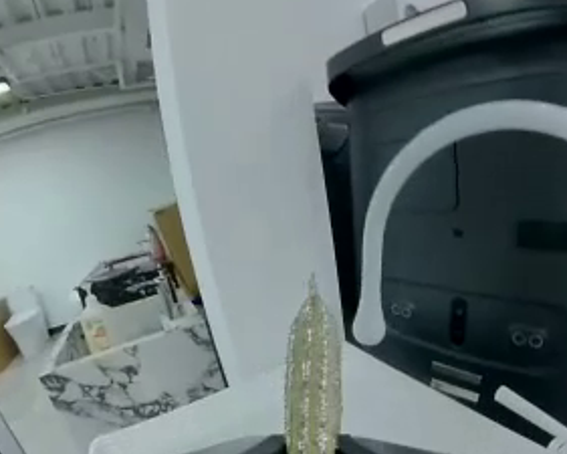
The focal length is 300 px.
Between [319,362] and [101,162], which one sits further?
[101,162]

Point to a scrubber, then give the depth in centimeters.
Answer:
[313, 444], 8.1 centimeters

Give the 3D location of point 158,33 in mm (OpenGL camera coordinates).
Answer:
(-223, 352, -508)

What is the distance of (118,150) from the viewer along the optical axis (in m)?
3.492

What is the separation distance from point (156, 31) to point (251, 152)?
0.303 metres

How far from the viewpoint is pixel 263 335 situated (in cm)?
52.2

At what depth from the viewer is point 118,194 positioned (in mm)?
3514

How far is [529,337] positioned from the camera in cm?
34.4

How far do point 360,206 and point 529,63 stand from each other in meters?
0.386

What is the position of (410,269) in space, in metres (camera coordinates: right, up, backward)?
(0.224, -0.070, -0.507)

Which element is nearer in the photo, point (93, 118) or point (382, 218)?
point (382, 218)

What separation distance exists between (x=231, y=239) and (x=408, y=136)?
33.6 centimetres

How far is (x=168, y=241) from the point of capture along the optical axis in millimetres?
1449

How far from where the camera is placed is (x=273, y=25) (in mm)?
520

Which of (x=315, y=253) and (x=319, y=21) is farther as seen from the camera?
(x=319, y=21)

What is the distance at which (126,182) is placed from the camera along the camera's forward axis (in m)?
3.544

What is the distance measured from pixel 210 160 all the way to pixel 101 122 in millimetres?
3746

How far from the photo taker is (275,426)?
0.401m
